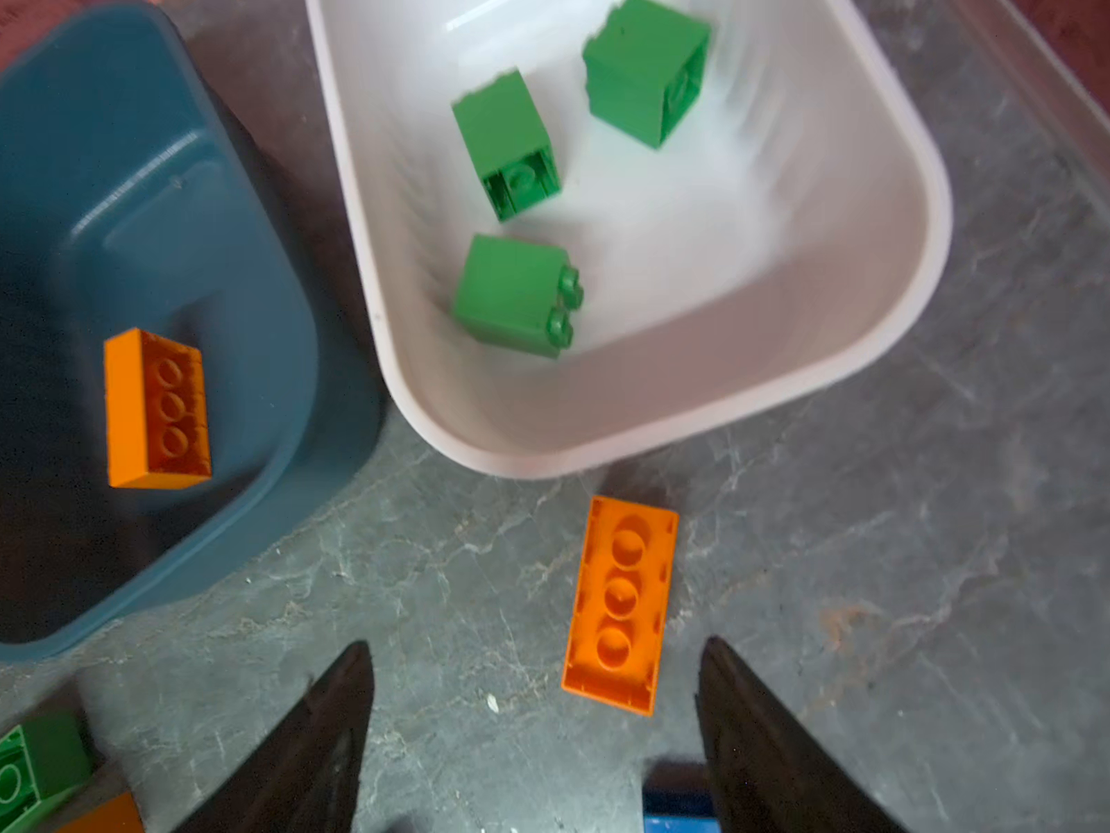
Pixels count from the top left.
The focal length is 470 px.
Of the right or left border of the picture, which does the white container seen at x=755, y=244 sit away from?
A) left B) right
A
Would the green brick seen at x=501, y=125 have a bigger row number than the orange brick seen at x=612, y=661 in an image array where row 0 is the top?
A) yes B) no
B
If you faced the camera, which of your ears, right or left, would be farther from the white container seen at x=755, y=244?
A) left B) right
B
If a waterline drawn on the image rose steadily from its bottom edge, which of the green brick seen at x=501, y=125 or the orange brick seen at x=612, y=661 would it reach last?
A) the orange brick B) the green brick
B
